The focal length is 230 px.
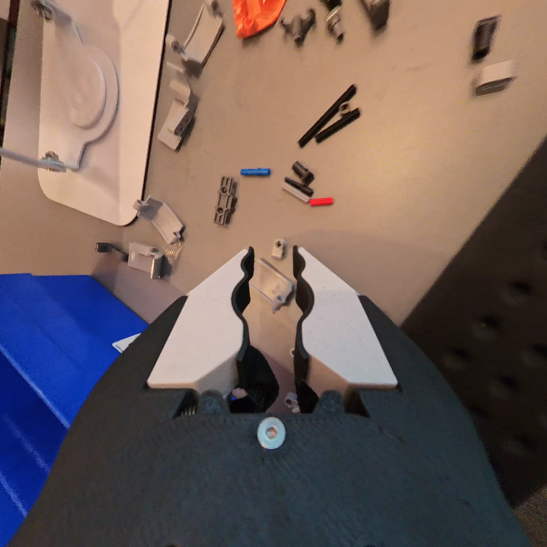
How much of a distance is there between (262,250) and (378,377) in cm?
13.5

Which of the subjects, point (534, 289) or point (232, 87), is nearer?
point (534, 289)

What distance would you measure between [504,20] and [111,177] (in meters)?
0.305

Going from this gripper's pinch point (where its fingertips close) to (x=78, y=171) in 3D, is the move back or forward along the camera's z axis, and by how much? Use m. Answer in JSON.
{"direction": "forward", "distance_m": 0.095}

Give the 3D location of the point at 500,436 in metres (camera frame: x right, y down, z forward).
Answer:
(0.122, 0.087, 0.123)

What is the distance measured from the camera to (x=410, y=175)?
0.466ft

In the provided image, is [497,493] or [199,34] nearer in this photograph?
[497,493]

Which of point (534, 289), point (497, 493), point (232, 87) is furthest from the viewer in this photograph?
point (232, 87)

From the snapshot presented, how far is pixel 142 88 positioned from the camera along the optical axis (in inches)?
8.05

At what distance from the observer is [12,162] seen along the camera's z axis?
295mm

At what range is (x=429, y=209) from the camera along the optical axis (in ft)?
0.460

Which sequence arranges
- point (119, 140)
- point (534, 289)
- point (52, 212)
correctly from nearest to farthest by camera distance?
point (534, 289), point (119, 140), point (52, 212)

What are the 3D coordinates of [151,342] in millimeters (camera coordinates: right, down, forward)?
(-39, 22, 74)

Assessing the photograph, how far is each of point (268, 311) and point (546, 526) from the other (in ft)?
0.707

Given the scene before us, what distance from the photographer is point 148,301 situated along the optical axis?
0.776 feet

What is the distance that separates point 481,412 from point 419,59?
0.202 m

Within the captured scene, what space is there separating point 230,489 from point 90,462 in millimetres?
31

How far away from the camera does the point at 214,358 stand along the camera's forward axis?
0.226 ft

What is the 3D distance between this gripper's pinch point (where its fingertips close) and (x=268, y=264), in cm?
3.0

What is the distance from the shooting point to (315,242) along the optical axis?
168 mm

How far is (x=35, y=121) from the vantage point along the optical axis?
0.268m

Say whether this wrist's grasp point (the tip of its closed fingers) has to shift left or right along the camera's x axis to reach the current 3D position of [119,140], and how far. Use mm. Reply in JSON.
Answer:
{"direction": "left", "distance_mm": 148}

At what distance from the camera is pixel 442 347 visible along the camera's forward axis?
0.421 feet

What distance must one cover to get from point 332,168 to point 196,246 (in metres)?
0.129

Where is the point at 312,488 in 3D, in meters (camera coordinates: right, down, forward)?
(0.007, 0.039, 0.042)

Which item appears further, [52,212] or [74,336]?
[52,212]

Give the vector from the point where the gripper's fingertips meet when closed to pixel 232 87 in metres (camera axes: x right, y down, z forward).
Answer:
(-0.032, -0.128, 0.026)
